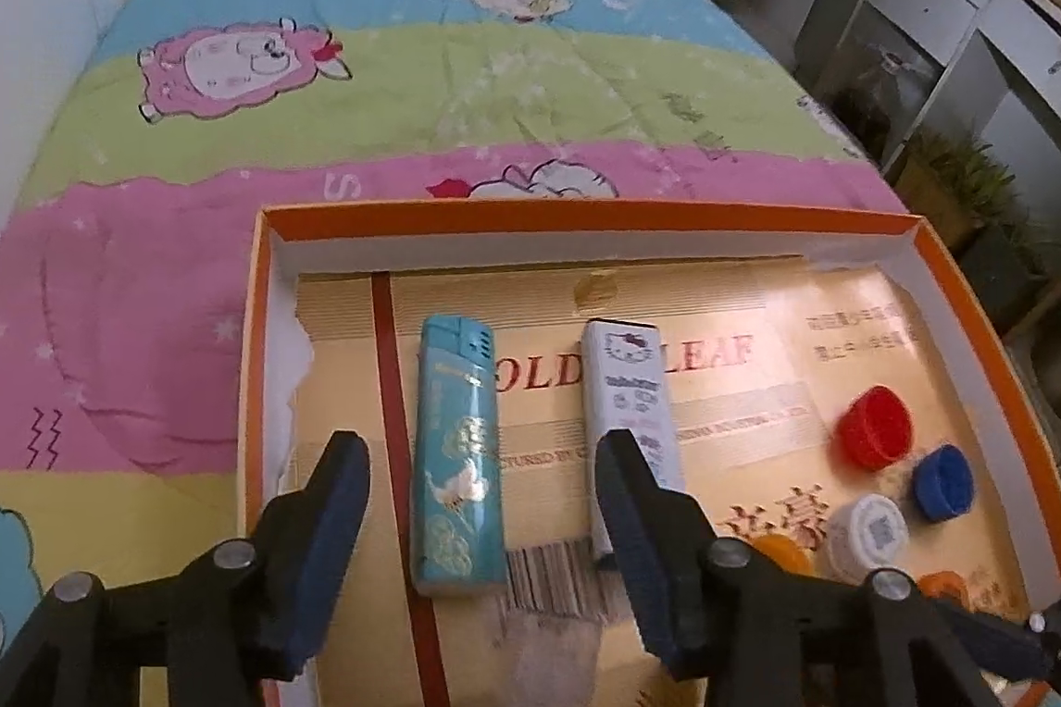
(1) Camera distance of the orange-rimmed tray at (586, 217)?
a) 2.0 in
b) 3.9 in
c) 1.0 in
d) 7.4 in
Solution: d
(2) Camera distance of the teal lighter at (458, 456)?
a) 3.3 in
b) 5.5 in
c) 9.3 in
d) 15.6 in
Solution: b
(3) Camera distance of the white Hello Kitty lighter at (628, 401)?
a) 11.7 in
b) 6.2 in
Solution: b
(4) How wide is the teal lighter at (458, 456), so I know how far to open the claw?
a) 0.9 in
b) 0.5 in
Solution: a
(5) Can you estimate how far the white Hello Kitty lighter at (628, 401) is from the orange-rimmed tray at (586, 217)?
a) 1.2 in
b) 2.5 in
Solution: b
